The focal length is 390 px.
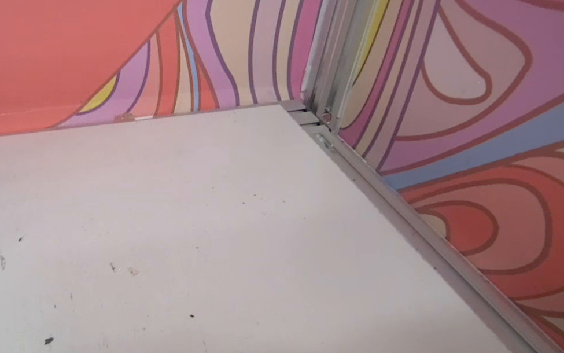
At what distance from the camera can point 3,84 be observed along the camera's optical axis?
1.116 ft

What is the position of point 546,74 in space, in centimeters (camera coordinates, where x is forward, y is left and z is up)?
(32.0, -15.4, 5.5)

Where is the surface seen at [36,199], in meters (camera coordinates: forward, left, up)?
(0.268, 0.191, -0.014)

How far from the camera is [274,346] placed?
0.217 metres

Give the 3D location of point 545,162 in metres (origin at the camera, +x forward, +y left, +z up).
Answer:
(0.322, -0.159, 0.004)

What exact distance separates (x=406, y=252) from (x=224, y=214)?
0.126 meters

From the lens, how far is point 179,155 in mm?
350

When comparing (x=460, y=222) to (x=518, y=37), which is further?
(x=460, y=222)

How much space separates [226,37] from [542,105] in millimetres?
263

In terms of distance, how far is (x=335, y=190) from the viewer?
0.348 metres

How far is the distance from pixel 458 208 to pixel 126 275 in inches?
10.91

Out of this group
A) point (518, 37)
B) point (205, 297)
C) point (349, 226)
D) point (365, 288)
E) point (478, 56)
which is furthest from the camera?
point (478, 56)

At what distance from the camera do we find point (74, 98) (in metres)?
0.380

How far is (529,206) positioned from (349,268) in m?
0.132

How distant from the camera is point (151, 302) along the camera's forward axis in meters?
0.219

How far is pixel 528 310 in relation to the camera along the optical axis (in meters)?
0.334

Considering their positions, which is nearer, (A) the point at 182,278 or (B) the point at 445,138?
(A) the point at 182,278

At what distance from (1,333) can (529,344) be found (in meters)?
0.321

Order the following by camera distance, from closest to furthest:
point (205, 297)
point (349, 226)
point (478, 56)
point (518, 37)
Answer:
point (205, 297) < point (349, 226) < point (518, 37) < point (478, 56)

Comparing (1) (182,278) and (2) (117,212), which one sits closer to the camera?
(1) (182,278)

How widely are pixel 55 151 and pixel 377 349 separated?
0.957ft

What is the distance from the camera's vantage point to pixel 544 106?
32.3 centimetres

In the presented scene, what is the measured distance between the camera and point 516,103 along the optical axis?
1.106 ft
